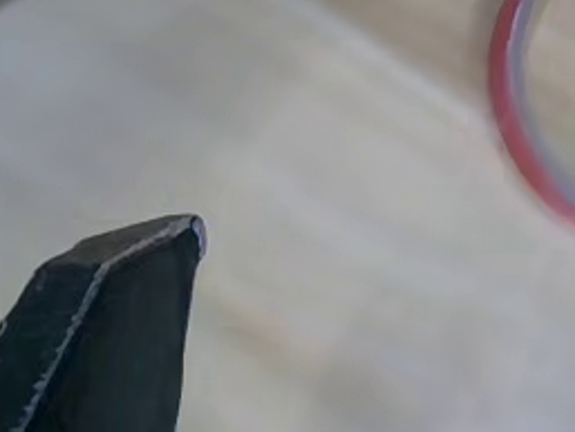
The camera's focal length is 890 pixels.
The spot at pixel 488,153 and the spot at pixel 388,386: distance in centimeters? Reply in plain English. Answer: Around 6.0 cm, point to point.
The spot at pixel 531,119 and the spot at pixel 280,294: distance in centimeters? Reply in plain English. Answer: Around 7.5 cm, point to point.
The spot at pixel 571,341 and the spot at pixel 244,79: distance in centimeters? Reply in plain English. Answer: Around 10.2 cm, point to point.
Compute the depth of the spot at pixel 571,341 in camera coordinates. Measure in centimeters. Reply in plain English. Answer: Maybe 21.4 cm.
Looking at this photo, what's the depth of the spot at pixel 531,119 in centimeters? Reply in plain English. Answer: Close to 21.3 cm.
Tell me the distance from the viewpoint to the spot at pixel 488,153. Measure in centimeters. Reply in plain English. Answer: I'd say 21.1 cm.
I need to know if the spot at pixel 280,294 is closer than 26 cm to the camera. (yes/no) Answer: Yes.
